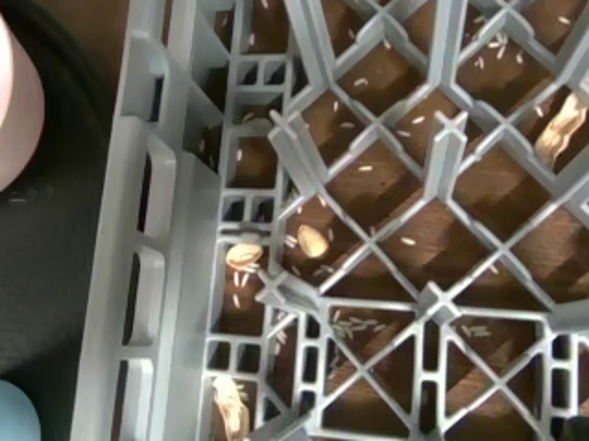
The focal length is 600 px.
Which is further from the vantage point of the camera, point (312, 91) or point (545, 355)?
point (312, 91)

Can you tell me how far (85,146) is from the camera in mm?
312

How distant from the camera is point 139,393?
21.5 cm

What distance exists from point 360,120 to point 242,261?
85 millimetres

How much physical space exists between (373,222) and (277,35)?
0.355 feet

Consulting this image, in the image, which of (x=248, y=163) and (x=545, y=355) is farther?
(x=248, y=163)

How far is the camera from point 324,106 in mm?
295

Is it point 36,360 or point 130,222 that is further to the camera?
point 36,360

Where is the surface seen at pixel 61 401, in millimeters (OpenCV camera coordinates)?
(-115, 89, 287)

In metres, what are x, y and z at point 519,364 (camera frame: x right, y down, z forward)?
(0.089, 0.057, 0.243)

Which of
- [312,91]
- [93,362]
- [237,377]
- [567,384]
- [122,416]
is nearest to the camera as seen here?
[93,362]

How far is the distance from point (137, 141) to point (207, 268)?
0.080m

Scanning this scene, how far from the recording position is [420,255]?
10.76 inches

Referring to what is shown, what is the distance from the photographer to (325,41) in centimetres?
25.2

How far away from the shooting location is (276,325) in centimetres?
26.6

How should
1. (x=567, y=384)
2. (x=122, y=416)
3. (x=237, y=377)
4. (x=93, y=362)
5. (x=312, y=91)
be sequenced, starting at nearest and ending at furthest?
(x=93, y=362) → (x=122, y=416) → (x=567, y=384) → (x=237, y=377) → (x=312, y=91)

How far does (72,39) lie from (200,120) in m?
0.097

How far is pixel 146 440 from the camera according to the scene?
0.714 ft

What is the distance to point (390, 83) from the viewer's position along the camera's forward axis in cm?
29.4

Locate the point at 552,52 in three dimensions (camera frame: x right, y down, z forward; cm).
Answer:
(11.7, -7.6, 28.0)

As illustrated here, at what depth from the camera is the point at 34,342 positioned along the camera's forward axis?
0.296m

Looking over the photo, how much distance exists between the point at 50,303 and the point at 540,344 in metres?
0.229
